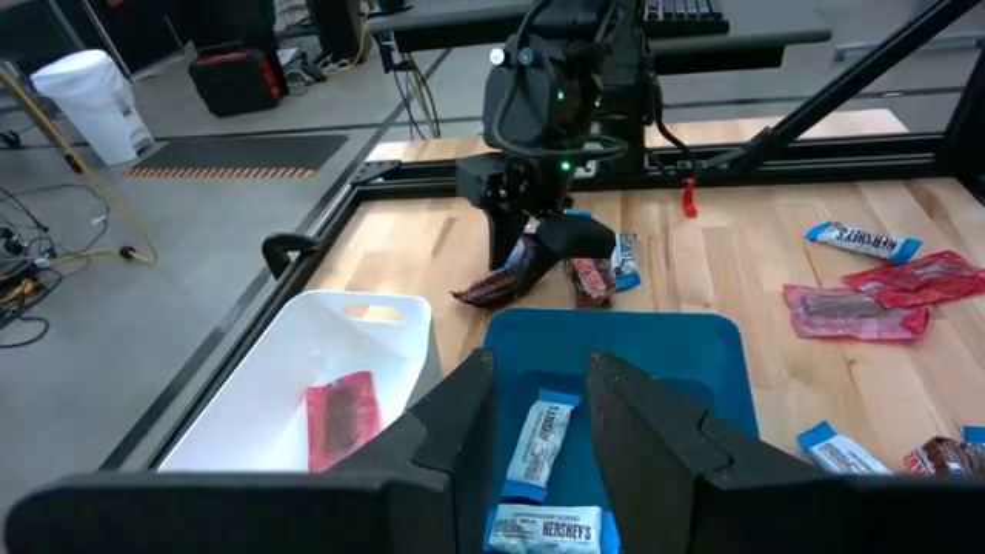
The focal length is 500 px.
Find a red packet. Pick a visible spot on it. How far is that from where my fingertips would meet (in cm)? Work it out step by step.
Where the fingertips would meet: at (543, 369), depth ≈ 11.0 cm
Red packet: at (343, 408), depth ≈ 42.6 cm
Forward = object depth − fingertip depth = 42.6 − 11.0 = 31.6 cm
Right of the fingertips ≈ -14.1 cm
Down from the fingertips ≈ 9.0 cm
Straight-line distance = √(forward² + right² + down²) = √(31.6² + (-14.1)² + 9.0²) = 35.8 cm
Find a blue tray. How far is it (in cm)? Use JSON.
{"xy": [682, 347], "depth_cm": 38.6}
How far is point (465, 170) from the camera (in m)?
0.425
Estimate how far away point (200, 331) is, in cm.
193.6
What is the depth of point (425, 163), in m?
0.733
